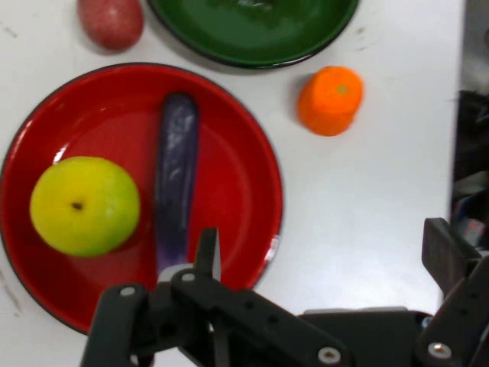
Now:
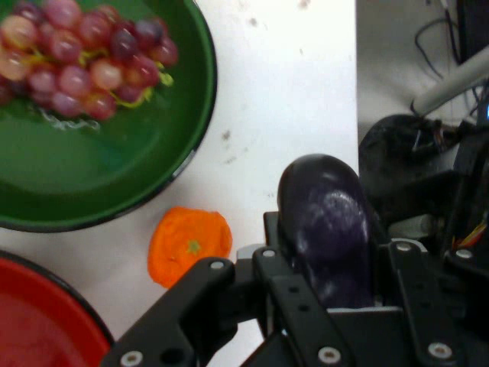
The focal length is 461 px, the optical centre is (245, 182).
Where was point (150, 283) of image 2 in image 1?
[294, 126]
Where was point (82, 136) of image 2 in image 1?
[259, 11]
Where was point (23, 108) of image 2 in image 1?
out of view
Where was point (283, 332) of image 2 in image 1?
on the gripper
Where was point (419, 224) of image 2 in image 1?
[476, 179]
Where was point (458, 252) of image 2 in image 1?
on the gripper
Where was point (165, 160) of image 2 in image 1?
[320, 34]
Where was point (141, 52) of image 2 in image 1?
out of view
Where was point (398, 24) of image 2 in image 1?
[471, 19]
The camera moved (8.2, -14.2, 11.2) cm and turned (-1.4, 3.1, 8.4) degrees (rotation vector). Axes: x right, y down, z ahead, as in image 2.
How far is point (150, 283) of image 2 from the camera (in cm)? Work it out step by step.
Match in image 1: (294, 126)
Lens distortion: small
With the camera's turn undone = (294, 126) rotated by (1.4, -3.1, -8.4) degrees = (260, 110)
Parallax in y = 110 - 283 = -173 px
Pixels from centre = 110 - 182 = -72 px
Depth = (focal length * move down - pixels from centre * move ahead) / parallax = (461 * (-14.2) - (-72) * 11.2) / (-173) = (-6546.2 - (-806.4)) / (-173) = -5739.8 / (-173) = 33.2 cm
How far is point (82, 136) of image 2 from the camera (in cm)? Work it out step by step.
Match in image 1: (259, 11)
Lens distortion: small
With the camera's turn undone = (259, 11) rotated by (1.4, -3.1, -8.4) degrees = (208, -1)
Parallax in y = -1 - 136 = -137 px
Pixels from centre = -1 - 182 = -183 px
Depth = (focal length * move down - pixels from centre * move ahead) / parallax = (461 * (-14.2) - (-183) * 11.2) / (-137) = (-6546.2 - (-2049.6)) / (-137) = -4496.6 / (-137) = 32.8 cm
